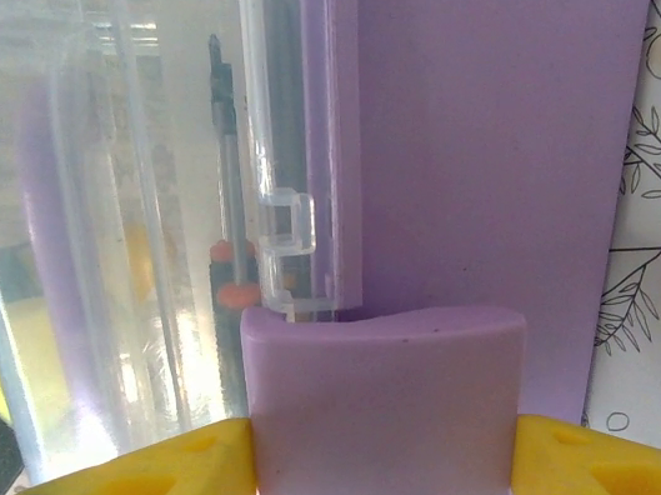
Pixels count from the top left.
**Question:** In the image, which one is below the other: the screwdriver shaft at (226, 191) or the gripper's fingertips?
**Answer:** The gripper's fingertips.

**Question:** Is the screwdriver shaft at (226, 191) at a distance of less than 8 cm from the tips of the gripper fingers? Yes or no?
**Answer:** Yes.

